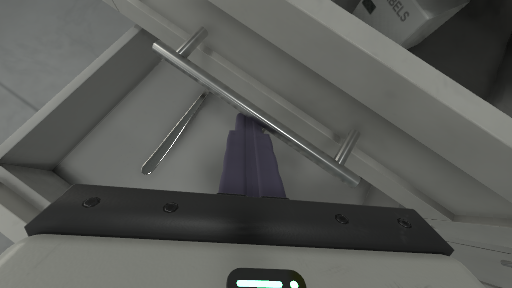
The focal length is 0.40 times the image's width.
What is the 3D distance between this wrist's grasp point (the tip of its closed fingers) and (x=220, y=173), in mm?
157

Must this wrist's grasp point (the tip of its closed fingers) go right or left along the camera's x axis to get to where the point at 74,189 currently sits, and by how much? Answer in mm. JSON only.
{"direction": "left", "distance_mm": 51}

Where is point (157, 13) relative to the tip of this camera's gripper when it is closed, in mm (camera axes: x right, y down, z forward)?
(-96, -121, 21)

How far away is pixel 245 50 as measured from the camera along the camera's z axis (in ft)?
0.64

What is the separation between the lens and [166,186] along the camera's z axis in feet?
1.07

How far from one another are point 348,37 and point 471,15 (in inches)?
12.56

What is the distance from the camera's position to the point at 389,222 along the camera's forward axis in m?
0.08

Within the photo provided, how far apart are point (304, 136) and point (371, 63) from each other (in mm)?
133

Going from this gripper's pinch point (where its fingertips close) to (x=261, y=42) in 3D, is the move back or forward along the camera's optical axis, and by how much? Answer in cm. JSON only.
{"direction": "back", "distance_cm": 3.5}

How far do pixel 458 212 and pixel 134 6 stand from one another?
39.1 centimetres

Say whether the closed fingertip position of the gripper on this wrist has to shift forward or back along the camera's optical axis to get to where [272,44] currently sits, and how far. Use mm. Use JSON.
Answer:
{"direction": "back", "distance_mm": 40}

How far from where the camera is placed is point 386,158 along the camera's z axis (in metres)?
0.20

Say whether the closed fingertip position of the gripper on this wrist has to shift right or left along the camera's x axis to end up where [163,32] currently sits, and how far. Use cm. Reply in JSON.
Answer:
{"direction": "left", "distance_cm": 9.5}

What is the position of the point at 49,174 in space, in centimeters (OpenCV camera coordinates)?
(-28.7, 4.2, 29.8)

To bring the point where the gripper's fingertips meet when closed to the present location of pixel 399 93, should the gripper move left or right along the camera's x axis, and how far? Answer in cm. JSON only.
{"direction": "right", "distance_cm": 9.4}

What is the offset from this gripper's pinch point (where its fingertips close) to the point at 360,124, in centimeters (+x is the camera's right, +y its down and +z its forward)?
(9.9, 0.2, -2.2)

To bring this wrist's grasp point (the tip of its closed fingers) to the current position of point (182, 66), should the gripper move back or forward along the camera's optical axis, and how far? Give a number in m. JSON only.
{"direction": "back", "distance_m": 0.032}

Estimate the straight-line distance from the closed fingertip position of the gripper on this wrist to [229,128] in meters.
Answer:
0.16

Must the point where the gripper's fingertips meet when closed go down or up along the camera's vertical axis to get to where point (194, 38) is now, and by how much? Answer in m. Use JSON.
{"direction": "up", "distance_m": 0.072}

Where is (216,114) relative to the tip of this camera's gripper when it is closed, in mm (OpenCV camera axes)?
(-59, -32, 158)
